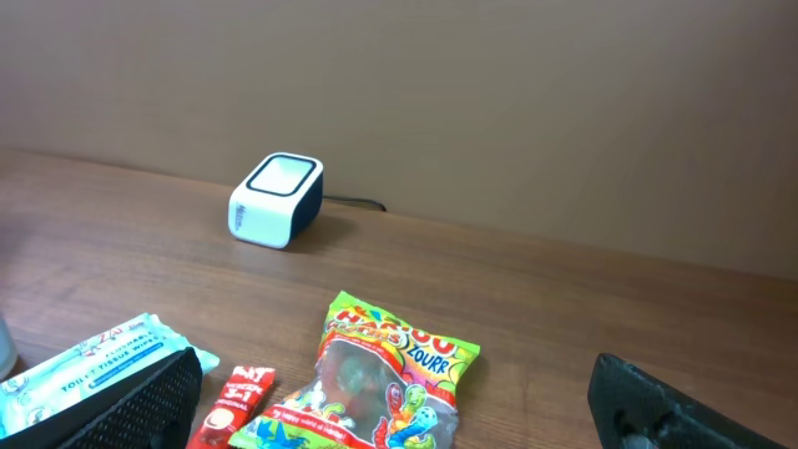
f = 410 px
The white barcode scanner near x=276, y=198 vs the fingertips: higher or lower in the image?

higher

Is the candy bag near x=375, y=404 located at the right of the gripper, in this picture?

nope

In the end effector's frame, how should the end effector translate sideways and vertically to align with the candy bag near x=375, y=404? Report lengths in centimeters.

left: 1.4 centimeters, down: 15.6 centimeters

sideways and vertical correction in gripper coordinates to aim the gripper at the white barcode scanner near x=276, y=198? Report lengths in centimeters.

left: 14.9 centimeters, down: 10.8 centimeters

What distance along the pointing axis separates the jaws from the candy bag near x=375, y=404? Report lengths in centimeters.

around 12.7 centimeters

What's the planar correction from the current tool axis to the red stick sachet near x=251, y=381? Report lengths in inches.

left: 4.3 inches, down: 6.5 inches

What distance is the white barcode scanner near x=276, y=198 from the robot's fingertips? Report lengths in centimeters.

around 43.1 centimeters

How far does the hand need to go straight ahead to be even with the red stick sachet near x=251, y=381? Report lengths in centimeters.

around 15.6 centimeters

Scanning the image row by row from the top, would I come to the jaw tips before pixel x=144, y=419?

yep

